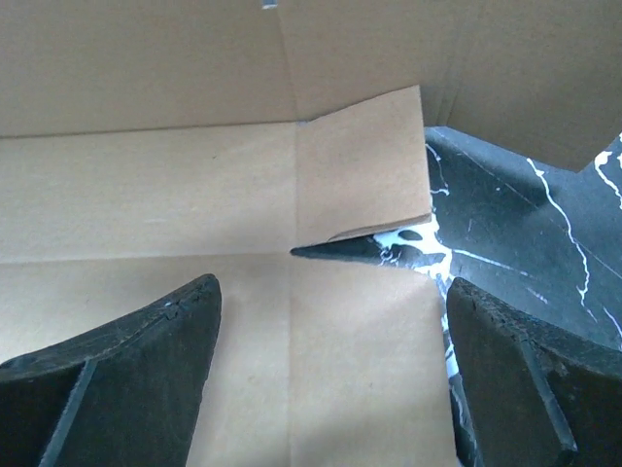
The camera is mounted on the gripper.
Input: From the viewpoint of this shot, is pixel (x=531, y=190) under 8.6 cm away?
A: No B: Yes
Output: A
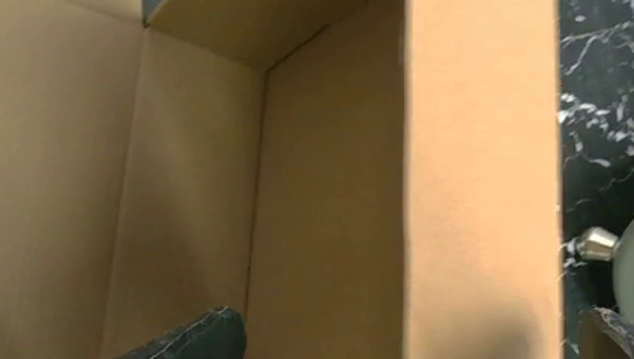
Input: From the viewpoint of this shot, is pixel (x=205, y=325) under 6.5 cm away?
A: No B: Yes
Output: A
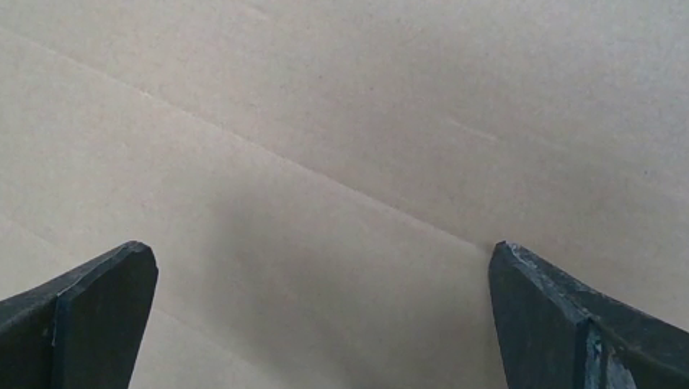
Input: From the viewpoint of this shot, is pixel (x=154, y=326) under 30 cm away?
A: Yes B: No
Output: A
